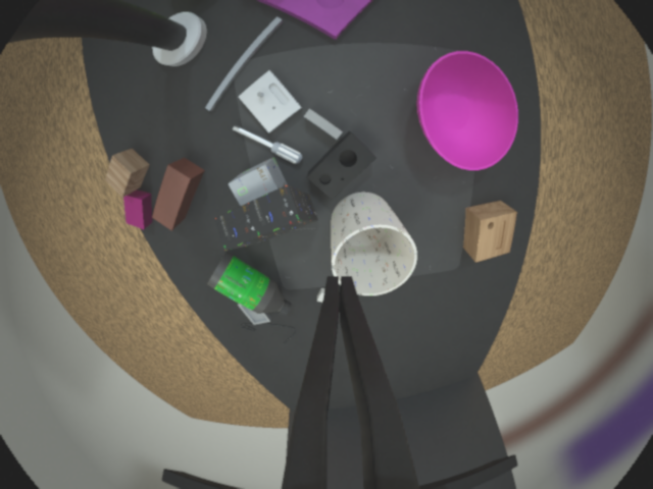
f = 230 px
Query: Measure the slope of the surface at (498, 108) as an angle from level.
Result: roughly 62 deg
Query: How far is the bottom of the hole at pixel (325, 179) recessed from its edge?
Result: roughly 1.0 centimeters
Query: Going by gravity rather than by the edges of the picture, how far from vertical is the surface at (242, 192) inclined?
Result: roughly 90 deg
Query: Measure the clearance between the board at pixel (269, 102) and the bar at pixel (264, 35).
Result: roughly 2.9 centimeters
